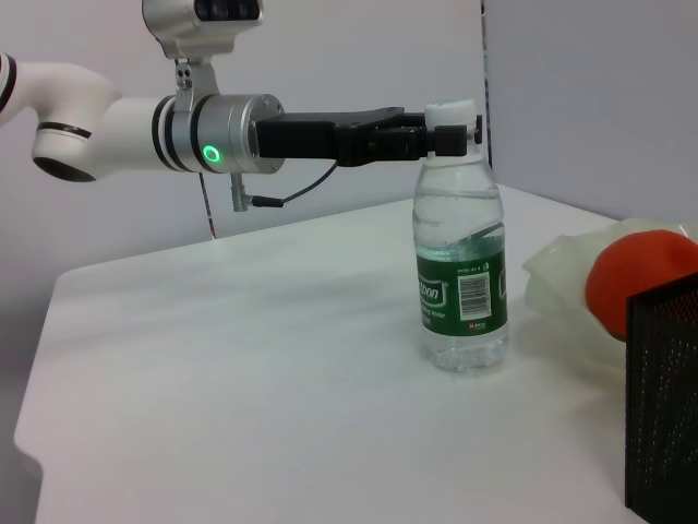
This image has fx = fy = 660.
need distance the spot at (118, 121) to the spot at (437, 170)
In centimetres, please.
25.6 centimeters
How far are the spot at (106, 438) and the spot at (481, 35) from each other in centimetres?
69.0 centimeters
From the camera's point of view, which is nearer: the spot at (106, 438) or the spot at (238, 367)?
the spot at (106, 438)
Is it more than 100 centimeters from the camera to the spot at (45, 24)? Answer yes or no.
no
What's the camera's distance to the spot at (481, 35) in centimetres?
87.8 centimeters
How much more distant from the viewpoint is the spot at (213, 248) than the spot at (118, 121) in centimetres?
30.9 centimeters
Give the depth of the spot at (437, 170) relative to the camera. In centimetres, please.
42.4 centimeters
